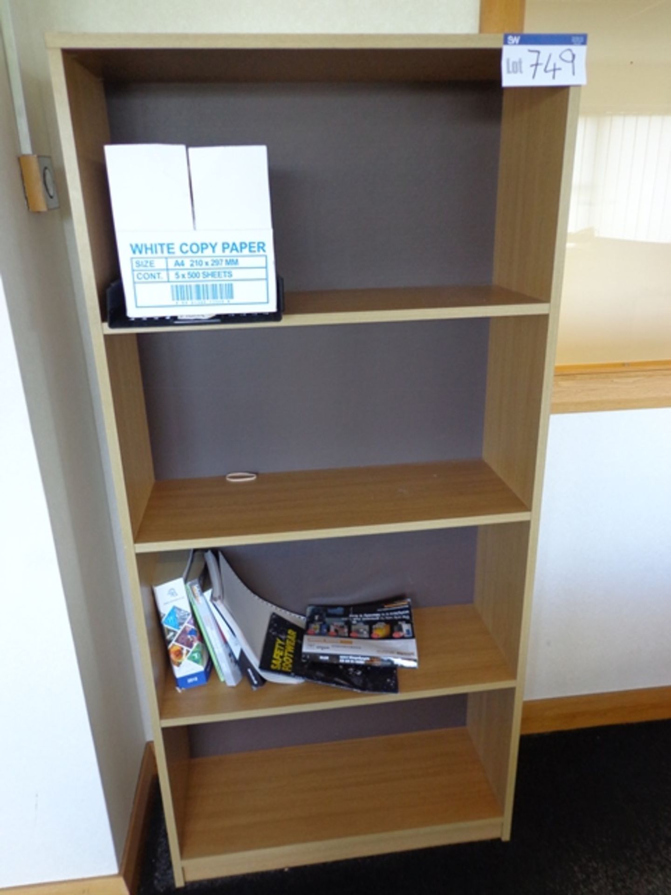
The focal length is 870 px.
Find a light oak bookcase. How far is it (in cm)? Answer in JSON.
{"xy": [342, 498], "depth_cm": 172.6}
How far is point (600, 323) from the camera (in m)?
2.31
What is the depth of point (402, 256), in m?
1.71
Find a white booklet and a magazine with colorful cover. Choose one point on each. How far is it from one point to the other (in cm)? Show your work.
White booklet: at (246, 615), depth ≈ 183.1 cm
Magazine with colorful cover: at (315, 671), depth ≈ 177.9 cm
Offset across the image ≈ 17.9 cm
Depth offset = 183.1 - 177.9 = 5.2 cm
Straight-line distance = √(offset across the image² + depth offset²) = √(17.9² + 5.2²) = 18.6 cm
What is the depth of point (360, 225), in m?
1.69
